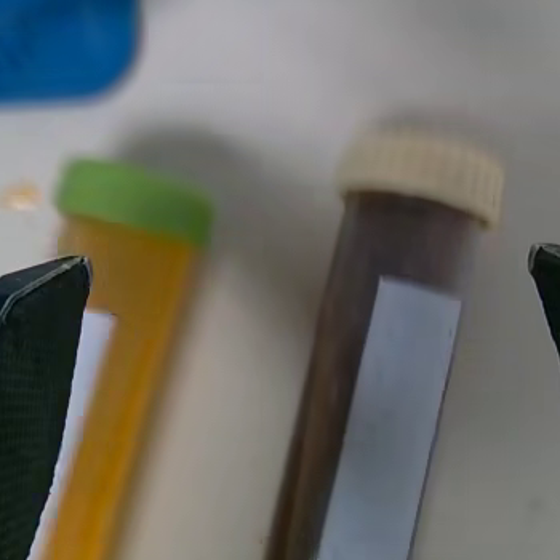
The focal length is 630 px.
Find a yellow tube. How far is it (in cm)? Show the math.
Position in the image: (106, 388)
Edges: (115, 542), (136, 169)
Size in the image = √((136 − 115)² + (542 − 169)²) = 374 px
Real size ≈ 7.6 cm
Depth = focal length × real size / size in the image = 630 × 7.6 / 374 = 12.8 cm
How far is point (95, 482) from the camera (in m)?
0.118
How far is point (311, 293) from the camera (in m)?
0.139
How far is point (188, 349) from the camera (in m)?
0.139
